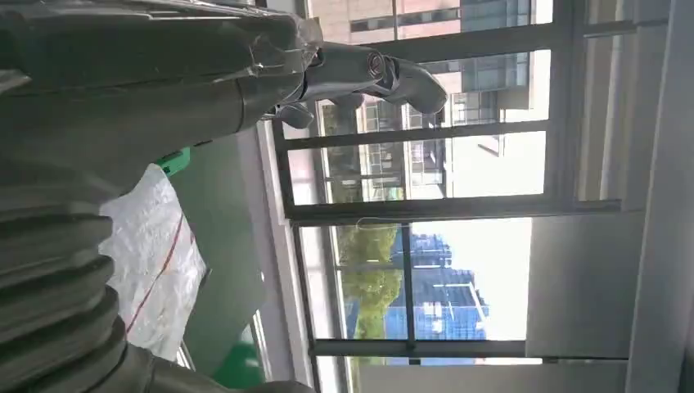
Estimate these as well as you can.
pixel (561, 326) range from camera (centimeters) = 195
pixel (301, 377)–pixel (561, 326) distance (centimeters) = 155
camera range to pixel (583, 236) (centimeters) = 189
